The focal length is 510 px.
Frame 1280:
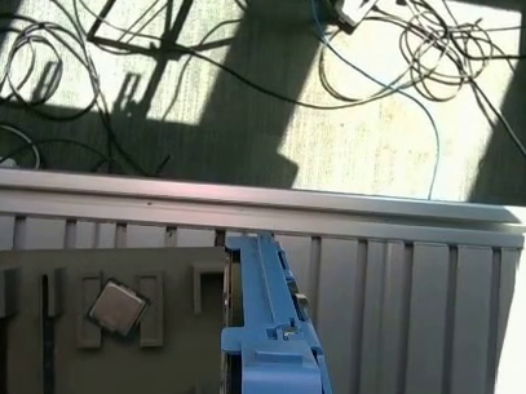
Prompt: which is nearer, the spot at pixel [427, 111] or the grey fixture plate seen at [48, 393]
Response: grey fixture plate seen at [48, 393]

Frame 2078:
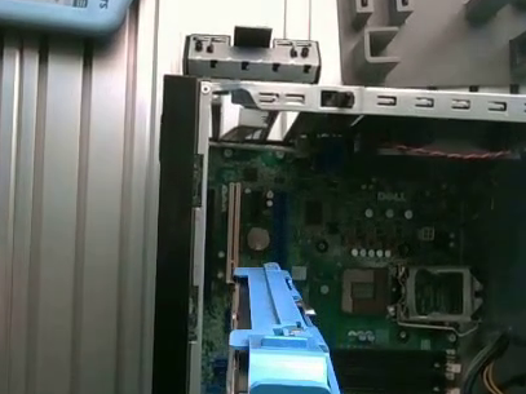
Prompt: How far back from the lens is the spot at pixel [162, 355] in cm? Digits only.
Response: 28

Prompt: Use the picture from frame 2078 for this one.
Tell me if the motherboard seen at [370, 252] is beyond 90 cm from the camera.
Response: no

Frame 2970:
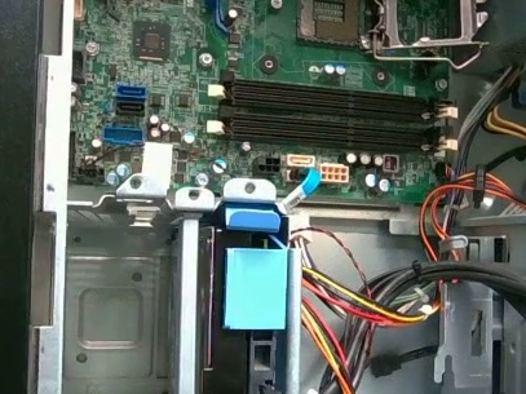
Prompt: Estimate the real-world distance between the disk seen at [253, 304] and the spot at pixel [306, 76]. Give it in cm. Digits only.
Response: 20

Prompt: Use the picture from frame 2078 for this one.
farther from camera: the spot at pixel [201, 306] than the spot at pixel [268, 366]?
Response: yes

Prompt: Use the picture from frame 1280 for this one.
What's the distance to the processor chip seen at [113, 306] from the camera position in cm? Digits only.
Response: 38

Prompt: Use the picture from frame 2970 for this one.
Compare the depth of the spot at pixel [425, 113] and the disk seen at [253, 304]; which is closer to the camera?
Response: disk seen at [253, 304]

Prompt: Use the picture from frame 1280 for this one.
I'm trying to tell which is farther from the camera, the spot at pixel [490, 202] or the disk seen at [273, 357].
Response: spot at pixel [490, 202]

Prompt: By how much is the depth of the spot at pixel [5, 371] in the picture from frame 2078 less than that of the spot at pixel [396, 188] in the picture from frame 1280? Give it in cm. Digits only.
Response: 89

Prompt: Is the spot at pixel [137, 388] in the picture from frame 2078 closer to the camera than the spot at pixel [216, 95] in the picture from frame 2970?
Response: no

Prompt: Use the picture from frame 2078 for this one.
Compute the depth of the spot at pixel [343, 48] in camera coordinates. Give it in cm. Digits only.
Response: 48

